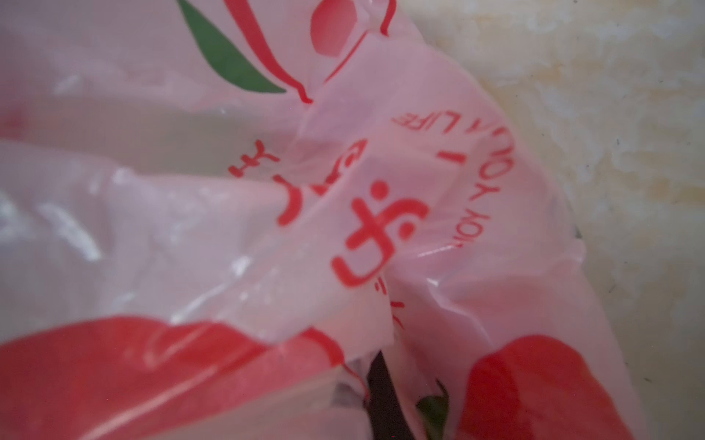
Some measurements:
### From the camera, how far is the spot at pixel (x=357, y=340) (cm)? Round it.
8

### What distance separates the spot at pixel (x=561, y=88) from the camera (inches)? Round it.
6

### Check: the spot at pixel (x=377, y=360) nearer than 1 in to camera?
no

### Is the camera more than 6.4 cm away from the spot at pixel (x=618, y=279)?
yes

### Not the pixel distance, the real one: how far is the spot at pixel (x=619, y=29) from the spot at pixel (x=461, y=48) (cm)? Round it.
9

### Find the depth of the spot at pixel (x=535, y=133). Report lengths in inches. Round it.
6

